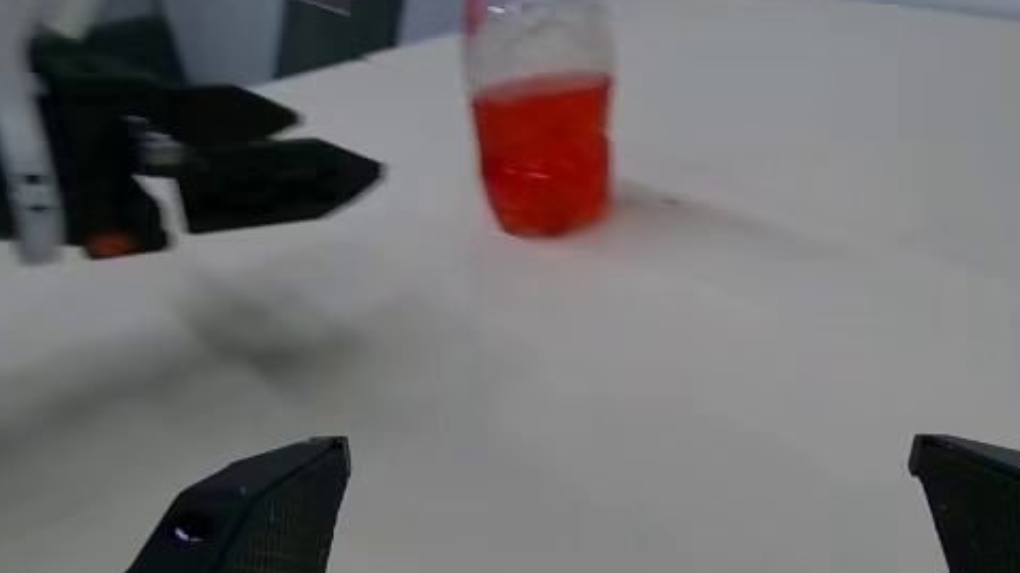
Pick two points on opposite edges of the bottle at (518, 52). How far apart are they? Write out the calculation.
Actual size ≈ 6.8 cm
Endpoints: (467, 52), (612, 52)
Apparent size = 612 - 467 = 145 px
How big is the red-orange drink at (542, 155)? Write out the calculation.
Actual size ≈ 7.5 cm
Endpoints: (542, 75), (542, 236)
Apparent size = 236 - 75 = 161 px
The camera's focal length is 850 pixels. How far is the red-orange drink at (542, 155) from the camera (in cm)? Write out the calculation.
Distance from the camera = focal length · actual size / apparent size = 850 · 7.5 / 161 = 39.6 cm
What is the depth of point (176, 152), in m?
0.283
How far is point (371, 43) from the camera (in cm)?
90.3
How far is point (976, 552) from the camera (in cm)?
9.0
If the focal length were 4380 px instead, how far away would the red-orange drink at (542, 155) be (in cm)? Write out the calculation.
Distance from the camera = focal length · actual size / apparent size = 4380 · 7.5 / 161 = 204.0 cm
